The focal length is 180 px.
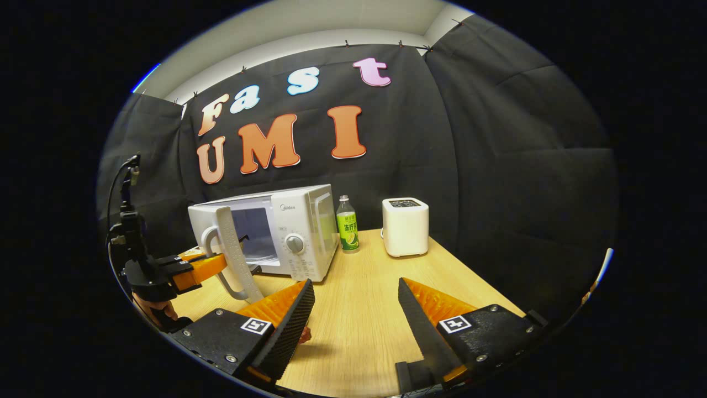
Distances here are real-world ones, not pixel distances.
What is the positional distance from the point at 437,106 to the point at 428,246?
0.751 metres

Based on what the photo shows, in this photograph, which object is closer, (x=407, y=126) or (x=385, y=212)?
(x=385, y=212)

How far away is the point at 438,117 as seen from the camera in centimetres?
69.2

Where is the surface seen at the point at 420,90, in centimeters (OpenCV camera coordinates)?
(33.9, -66.3, 67.2)

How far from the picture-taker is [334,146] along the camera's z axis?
76.5cm

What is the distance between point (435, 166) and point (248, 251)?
879mm

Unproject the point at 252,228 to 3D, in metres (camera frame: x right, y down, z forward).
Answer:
(-0.445, 0.122, 0.657)

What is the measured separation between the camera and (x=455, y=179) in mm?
741

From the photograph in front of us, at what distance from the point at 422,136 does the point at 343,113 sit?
396 mm

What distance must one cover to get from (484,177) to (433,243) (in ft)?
1.421

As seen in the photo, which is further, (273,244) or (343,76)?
(343,76)

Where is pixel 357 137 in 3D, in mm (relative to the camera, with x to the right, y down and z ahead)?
(13, -346, 754)

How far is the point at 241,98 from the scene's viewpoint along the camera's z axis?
691 millimetres

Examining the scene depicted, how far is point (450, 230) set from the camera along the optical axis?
790 mm

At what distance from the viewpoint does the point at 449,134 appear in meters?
0.703

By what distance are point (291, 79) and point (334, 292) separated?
1110 millimetres

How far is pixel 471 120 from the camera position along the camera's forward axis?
59.1cm

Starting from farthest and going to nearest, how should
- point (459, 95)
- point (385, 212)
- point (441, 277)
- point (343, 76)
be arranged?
point (343, 76)
point (459, 95)
point (385, 212)
point (441, 277)

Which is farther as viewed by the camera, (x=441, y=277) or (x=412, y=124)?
(x=412, y=124)

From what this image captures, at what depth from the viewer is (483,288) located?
0.815 ft

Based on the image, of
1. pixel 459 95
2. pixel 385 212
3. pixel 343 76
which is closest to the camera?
pixel 385 212

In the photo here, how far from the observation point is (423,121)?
708mm

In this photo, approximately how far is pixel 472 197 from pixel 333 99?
857mm
